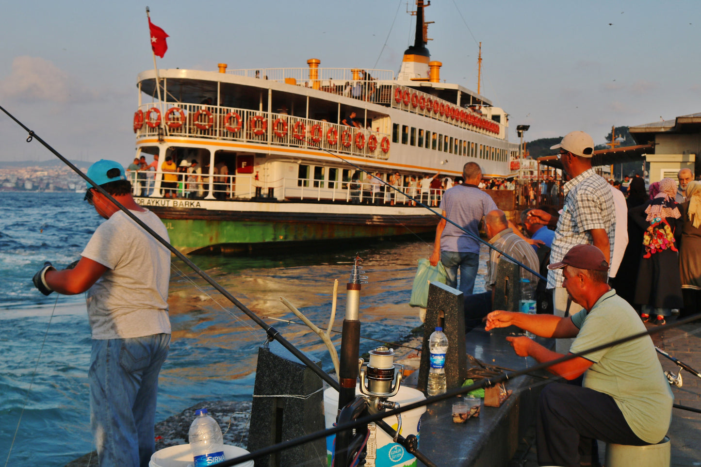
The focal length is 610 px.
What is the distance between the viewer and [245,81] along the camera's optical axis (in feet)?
56.0

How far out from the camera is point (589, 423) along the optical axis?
2922mm

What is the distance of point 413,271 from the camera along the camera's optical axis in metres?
15.1

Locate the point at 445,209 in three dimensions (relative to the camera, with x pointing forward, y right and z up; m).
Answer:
(6.83, 1.05, 0.26)

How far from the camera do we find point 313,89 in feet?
61.8

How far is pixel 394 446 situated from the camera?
2752 millimetres

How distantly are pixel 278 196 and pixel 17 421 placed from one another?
44.3ft

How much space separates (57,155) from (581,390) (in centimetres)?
272

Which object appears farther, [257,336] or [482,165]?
[482,165]

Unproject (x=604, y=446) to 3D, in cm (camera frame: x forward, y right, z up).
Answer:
(386, 159, -134)

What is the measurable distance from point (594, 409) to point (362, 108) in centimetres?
1891

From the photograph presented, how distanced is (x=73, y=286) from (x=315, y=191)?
1724cm

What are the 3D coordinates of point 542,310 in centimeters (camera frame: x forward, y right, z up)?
(691, 216, -87)

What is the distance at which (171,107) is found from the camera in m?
16.7

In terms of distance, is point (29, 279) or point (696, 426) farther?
point (29, 279)

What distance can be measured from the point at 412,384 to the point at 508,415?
0.80 metres

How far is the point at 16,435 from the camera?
5.16m

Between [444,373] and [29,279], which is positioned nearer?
[444,373]

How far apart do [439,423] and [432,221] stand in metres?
19.1

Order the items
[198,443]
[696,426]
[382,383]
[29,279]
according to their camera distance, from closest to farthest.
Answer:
[382,383] → [198,443] → [696,426] → [29,279]

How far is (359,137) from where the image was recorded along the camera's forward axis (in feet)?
68.8

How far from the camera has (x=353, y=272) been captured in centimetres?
208

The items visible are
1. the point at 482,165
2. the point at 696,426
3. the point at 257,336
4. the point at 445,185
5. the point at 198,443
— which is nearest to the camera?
the point at 198,443
